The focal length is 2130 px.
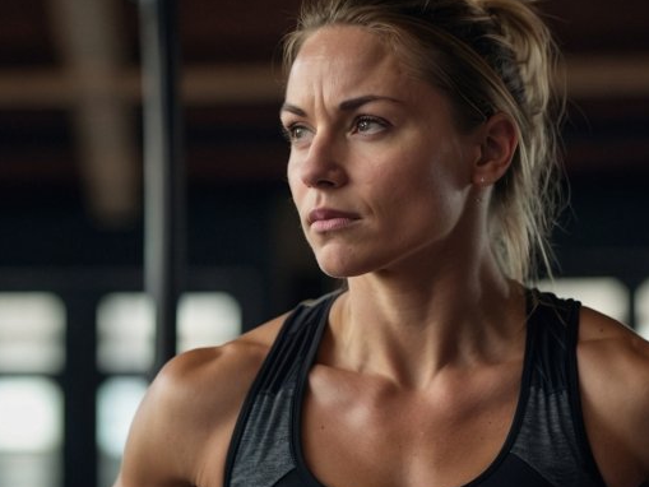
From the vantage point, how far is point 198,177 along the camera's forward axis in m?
13.6

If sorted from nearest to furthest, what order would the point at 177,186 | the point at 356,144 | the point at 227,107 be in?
the point at 356,144 < the point at 177,186 < the point at 227,107

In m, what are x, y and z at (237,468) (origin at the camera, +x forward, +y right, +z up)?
(2.21, -0.09, -0.23)

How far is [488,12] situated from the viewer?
8.09 ft

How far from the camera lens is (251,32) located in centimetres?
1125

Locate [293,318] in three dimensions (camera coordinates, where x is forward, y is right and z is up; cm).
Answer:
(247, -4, -9)

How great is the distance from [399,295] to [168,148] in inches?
21.2

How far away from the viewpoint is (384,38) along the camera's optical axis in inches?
88.0

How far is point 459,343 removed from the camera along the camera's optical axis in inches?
92.6

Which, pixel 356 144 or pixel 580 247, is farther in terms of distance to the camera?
pixel 580 247

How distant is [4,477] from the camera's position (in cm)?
1343

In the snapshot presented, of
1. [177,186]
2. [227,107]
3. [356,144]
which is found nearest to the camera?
[356,144]

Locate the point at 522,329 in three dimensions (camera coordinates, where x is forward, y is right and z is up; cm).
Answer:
(235, 22, -10)

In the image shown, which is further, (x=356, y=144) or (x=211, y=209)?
(x=211, y=209)

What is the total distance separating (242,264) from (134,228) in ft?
2.41

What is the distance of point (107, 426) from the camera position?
13.3 m

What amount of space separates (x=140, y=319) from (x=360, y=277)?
426 inches

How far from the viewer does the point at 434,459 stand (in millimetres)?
2189

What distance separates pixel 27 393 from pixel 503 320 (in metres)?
11.2

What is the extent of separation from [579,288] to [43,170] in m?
3.43

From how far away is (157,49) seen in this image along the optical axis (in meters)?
2.73

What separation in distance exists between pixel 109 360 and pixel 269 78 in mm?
2473

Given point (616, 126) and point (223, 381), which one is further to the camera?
point (616, 126)
